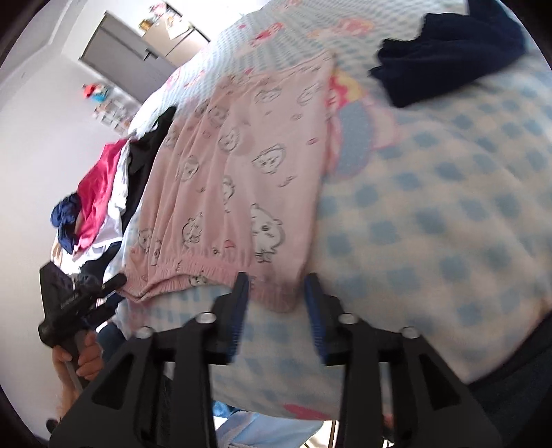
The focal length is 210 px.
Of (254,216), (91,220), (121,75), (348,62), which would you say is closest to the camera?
(254,216)

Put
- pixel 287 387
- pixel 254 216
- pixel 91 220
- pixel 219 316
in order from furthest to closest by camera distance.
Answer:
pixel 91 220 > pixel 254 216 > pixel 287 387 > pixel 219 316

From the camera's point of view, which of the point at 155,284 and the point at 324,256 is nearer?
the point at 324,256

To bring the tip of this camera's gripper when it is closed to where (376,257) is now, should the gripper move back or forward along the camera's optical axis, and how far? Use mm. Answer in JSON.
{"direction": "back", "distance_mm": 20}

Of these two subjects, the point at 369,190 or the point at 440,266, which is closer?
the point at 440,266

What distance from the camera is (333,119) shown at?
175mm

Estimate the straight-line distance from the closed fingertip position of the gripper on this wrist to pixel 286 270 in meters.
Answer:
0.015

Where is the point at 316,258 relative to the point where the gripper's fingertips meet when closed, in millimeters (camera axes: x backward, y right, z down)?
(-4, 26, -15)

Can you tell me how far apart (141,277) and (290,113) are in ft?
0.924

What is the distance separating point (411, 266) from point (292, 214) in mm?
90

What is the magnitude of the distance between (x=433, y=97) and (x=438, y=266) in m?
0.150

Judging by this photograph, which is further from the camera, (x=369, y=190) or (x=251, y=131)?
(x=251, y=131)

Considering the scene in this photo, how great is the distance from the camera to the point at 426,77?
0.379 ft

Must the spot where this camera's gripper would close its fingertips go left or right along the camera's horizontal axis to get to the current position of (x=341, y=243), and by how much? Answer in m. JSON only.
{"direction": "right", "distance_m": 0.040}

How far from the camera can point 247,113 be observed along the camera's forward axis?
25.6cm

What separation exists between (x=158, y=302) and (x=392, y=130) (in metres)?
0.298

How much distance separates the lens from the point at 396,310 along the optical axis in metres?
0.094

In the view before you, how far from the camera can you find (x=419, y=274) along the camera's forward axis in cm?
9.1

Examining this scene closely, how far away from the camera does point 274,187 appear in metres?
0.177

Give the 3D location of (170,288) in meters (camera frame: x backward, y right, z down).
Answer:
(-0.208, -0.114, 0.070)

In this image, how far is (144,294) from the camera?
22.7 cm

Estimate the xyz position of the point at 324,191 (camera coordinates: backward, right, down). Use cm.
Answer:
(-14.9, 3.6, -2.4)

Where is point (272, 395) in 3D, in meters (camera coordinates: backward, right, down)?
(-0.123, -0.001, 0.129)

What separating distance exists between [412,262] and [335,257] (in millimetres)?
48

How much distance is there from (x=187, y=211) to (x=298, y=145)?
0.146 meters

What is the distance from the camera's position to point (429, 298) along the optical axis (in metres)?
0.084

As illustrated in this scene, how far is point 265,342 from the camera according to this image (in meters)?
0.134
